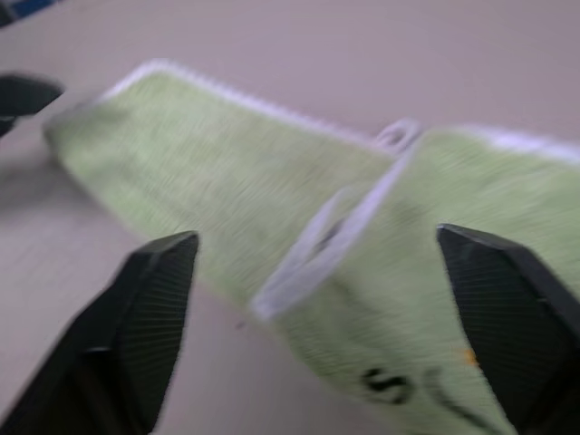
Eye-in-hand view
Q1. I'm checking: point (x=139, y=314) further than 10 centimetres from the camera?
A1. no

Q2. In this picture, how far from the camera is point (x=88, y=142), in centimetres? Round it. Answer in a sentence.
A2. Measured from the camera, point (x=88, y=142) is 28 centimetres away.

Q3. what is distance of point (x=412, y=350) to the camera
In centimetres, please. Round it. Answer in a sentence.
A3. The distance from the camera to point (x=412, y=350) is 14 centimetres.

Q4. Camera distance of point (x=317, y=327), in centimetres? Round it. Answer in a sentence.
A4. In camera coordinates, point (x=317, y=327) has a depth of 15 centimetres.

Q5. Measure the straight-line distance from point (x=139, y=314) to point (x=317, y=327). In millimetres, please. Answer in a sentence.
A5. From point (x=139, y=314) to point (x=317, y=327) it is 103 millimetres.

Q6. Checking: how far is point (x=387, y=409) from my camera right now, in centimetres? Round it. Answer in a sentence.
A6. Point (x=387, y=409) appears at a camera distance of 13 centimetres.

